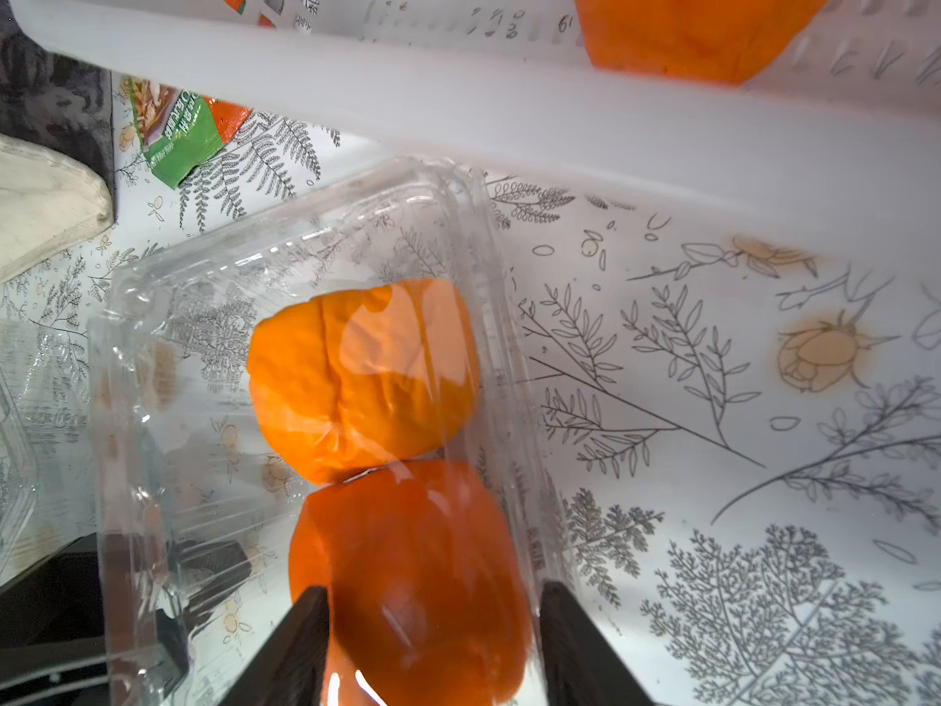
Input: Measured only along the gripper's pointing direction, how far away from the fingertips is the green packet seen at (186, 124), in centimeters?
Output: 21.8 cm
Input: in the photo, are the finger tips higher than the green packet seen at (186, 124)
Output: Nope
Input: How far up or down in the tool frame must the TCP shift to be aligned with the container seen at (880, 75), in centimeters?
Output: 10.6 cm up
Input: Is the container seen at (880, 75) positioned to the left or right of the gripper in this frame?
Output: Right
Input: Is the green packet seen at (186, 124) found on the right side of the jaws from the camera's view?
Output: Nope
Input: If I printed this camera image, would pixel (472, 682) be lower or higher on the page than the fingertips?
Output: Lower
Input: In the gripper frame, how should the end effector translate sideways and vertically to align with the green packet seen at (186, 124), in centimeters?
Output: 14.6 cm to the left / 10.1 cm up
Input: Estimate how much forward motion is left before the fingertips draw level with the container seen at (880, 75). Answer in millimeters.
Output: 77 mm
